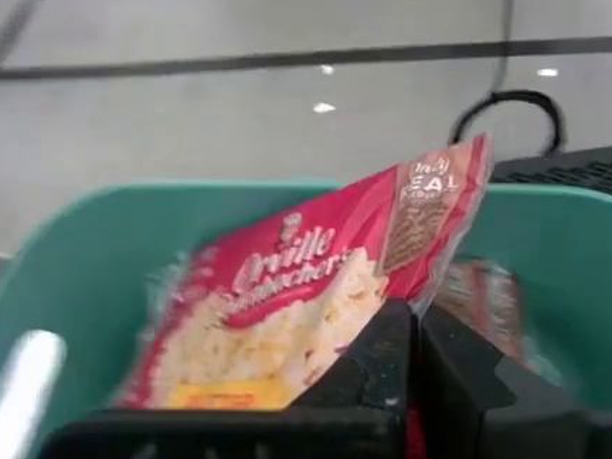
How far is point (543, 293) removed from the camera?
0.209 m

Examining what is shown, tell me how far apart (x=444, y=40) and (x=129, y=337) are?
5.107ft

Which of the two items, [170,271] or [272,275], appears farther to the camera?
[170,271]

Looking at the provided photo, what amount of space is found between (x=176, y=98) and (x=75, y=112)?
0.394m

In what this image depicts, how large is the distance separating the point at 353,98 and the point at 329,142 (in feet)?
0.618

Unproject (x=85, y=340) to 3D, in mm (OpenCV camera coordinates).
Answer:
(-104, 53, 231)

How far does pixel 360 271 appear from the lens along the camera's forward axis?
0.436 feet

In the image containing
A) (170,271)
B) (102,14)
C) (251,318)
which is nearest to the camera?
(251,318)

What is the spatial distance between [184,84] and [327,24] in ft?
1.849

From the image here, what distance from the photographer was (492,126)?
4.129 feet

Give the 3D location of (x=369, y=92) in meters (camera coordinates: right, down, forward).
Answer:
(0.208, -0.445, 1.487)

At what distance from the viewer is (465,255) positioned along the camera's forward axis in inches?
7.96

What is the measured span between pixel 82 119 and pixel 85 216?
1731 mm

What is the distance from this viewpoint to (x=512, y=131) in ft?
4.051

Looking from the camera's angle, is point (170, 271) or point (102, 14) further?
point (102, 14)

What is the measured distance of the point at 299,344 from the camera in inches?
5.69

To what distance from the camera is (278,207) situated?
204mm

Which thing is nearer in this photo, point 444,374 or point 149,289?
point 444,374

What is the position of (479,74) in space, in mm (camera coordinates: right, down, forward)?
(553, -495, 1412)

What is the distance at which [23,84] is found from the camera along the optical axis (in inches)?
76.30

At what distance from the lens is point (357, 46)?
1.602 meters

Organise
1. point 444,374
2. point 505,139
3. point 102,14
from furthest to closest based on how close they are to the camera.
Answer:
1. point 102,14
2. point 505,139
3. point 444,374

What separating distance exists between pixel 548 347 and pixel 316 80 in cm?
146.0
